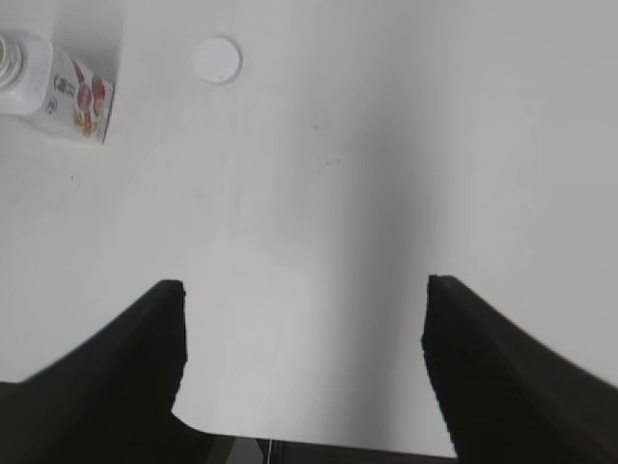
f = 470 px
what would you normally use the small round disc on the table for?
closing a bottle

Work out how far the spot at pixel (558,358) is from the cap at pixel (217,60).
37 cm.

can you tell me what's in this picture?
a white tabletop with an open white bottle with a colourful label at the top left, a round white cap near it, and two dark gripper fingers at the bottom.

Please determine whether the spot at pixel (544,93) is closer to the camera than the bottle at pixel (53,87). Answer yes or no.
No.

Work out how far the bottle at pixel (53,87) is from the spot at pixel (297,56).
19 cm.

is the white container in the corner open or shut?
it's open, with nothing covering its neck.

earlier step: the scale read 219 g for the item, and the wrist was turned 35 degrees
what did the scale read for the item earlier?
the scale read 219 g.

